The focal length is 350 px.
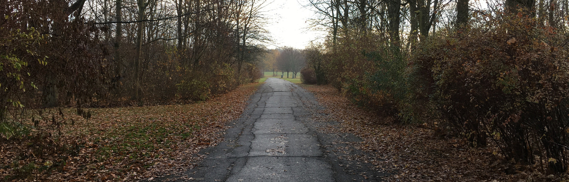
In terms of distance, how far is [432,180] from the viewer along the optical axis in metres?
5.13

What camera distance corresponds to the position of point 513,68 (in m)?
4.66

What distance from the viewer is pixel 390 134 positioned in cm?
899

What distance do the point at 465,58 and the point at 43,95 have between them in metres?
6.90

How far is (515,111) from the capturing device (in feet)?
15.9

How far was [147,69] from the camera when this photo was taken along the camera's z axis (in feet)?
56.3

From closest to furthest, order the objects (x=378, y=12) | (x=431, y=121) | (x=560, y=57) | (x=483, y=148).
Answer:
(x=560, y=57) < (x=483, y=148) < (x=431, y=121) < (x=378, y=12)

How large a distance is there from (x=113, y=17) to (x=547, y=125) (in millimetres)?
20079

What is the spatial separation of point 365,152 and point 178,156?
3675 mm

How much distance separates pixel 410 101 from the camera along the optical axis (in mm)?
7789

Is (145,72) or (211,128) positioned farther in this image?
(145,72)

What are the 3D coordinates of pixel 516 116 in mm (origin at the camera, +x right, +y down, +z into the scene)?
(3029, 333, 4625)

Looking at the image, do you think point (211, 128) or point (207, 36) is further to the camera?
point (207, 36)

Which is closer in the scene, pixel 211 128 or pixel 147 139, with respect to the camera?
pixel 147 139

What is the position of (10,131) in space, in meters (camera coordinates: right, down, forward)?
(-3.69, 0.54, 4.77)

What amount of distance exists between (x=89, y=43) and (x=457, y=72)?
614 centimetres

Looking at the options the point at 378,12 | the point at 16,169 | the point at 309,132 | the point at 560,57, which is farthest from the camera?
the point at 378,12

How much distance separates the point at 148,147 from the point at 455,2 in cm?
1120

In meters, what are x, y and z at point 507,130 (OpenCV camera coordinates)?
(3.34, 0.60, 5.32)

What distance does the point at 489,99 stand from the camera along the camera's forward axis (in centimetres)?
526

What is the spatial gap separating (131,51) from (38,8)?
41.1ft

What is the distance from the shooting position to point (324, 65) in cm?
2922

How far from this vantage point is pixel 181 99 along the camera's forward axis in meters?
18.0
